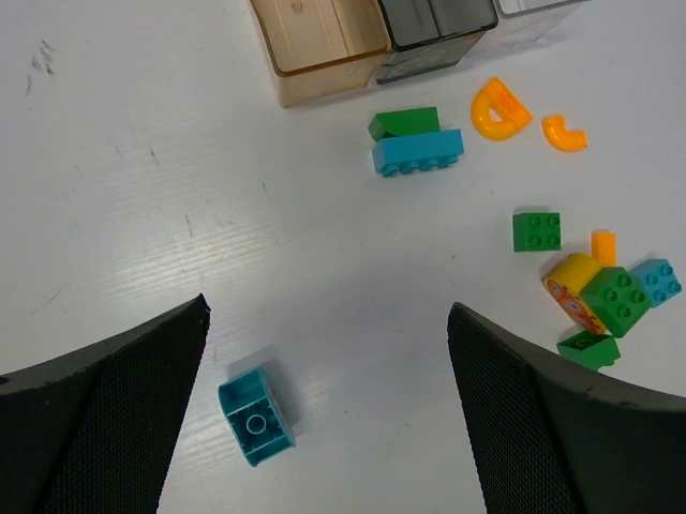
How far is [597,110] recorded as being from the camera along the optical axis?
0.370 metres

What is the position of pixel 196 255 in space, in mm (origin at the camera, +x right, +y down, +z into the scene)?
(-111, -3, 322)

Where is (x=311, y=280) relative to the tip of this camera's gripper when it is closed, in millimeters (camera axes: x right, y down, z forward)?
(-18, -2, 183)

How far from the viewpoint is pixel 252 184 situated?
32.9 cm

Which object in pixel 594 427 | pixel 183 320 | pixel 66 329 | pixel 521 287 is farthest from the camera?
pixel 521 287

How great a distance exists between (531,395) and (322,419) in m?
0.273

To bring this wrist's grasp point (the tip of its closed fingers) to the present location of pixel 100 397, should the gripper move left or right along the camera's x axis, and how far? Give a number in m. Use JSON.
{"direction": "left", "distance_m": 0.044}

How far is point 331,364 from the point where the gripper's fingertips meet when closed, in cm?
19.5

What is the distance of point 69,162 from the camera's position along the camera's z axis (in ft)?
1.021

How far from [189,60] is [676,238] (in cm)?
44.9

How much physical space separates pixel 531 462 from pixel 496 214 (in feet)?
0.981

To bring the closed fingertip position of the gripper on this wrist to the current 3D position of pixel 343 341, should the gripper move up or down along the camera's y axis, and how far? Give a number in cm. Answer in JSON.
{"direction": "down", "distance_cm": 4.7}

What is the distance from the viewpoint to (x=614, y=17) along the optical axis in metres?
0.375

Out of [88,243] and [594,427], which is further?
[88,243]

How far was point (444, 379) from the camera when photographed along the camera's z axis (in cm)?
34.5

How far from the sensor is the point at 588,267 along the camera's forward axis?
327 millimetres

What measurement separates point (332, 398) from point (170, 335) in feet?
0.770

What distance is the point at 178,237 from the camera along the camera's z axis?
0.320 metres

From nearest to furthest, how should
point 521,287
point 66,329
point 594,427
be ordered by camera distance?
point 594,427
point 66,329
point 521,287

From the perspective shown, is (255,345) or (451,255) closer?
(255,345)

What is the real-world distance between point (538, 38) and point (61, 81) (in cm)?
39.2

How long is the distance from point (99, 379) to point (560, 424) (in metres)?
0.088

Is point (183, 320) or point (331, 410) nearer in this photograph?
point (183, 320)

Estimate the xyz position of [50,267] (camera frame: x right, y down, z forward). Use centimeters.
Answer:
(-21.5, 0.6, 30.8)

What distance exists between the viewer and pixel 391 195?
343 millimetres

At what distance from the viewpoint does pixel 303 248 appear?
0.333 m

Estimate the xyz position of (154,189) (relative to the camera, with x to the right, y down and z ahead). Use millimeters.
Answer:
(-143, -54, 319)
